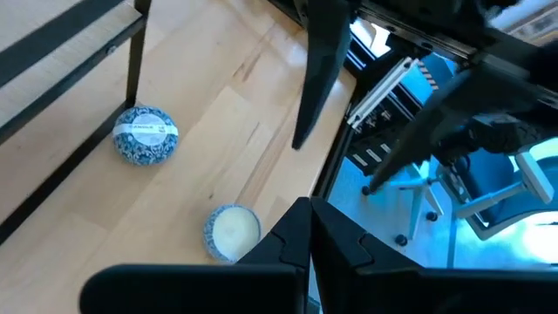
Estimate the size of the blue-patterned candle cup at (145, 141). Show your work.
Actual size ≈ 6.0 cm
Opposite edges: (145, 106), (145, 165)
Size in the image = 165 - 106 = 59 px
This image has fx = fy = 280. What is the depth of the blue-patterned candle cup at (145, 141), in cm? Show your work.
Distance from the camera = focal length * actual size / size in the image = 280 * 6.0 / 59 = 28.5 cm
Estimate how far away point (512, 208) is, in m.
1.233
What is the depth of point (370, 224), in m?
1.618
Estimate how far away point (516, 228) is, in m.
2.667
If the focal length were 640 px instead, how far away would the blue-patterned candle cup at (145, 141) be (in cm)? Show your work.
Distance from the camera = focal length * actual size / size in the image = 640 * 6.0 / 59 = 65.1 cm
